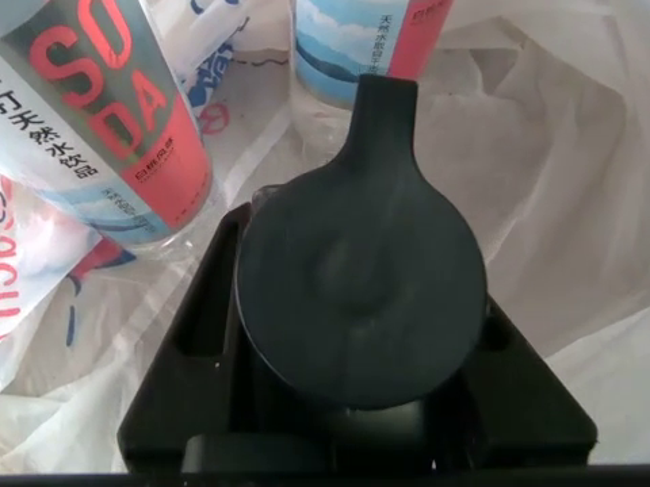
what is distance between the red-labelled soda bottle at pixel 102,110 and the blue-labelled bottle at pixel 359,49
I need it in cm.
8.8 cm.
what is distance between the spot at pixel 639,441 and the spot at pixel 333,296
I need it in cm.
18.9 cm.
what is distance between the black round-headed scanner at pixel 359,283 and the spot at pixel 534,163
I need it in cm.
17.9 cm.
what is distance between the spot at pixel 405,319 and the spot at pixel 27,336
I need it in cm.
18.1 cm.
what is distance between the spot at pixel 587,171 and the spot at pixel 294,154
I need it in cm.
13.4 cm.
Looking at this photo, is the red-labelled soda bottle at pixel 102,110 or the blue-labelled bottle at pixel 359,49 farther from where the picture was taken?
The blue-labelled bottle.
